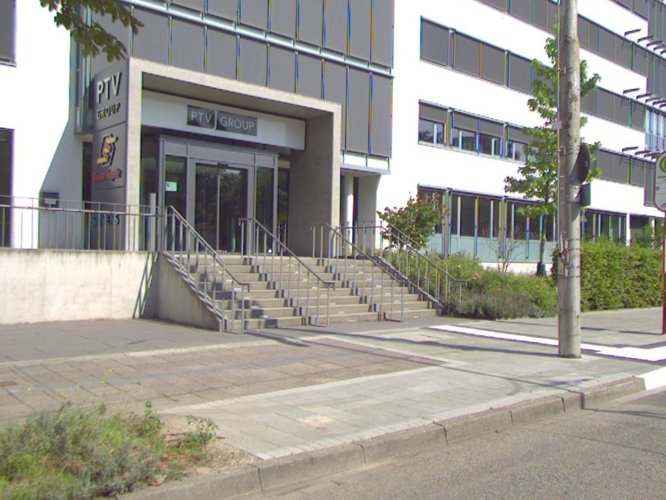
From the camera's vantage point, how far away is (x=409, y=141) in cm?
2467

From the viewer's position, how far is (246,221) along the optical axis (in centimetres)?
1823

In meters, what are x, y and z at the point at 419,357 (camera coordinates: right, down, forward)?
(1.21, 1.45, 9.27)

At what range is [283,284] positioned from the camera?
14008 millimetres

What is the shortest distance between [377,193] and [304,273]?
30.7ft

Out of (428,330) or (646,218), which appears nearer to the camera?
(428,330)

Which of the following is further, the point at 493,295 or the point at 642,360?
the point at 493,295

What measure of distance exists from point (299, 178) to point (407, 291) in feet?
19.1

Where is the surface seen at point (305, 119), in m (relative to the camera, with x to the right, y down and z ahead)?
(-0.84, -3.71, 19.49)

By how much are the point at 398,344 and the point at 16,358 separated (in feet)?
17.9

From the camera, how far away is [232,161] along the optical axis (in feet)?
58.2

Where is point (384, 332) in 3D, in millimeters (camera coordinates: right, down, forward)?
(902, 1402, 11671)

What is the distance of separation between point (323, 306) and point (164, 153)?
5.99 metres

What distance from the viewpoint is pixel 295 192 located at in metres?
20.0

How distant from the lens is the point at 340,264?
16022mm

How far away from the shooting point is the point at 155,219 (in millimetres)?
15002

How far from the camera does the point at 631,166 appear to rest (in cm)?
3668

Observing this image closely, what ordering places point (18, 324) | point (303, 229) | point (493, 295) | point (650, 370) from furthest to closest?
point (303, 229) → point (493, 295) → point (18, 324) → point (650, 370)

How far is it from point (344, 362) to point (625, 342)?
5.37 m

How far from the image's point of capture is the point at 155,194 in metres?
15.0

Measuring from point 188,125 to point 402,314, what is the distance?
23.8ft

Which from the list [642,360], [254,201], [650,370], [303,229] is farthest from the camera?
[303,229]

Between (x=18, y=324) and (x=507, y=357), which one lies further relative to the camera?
(x=18, y=324)
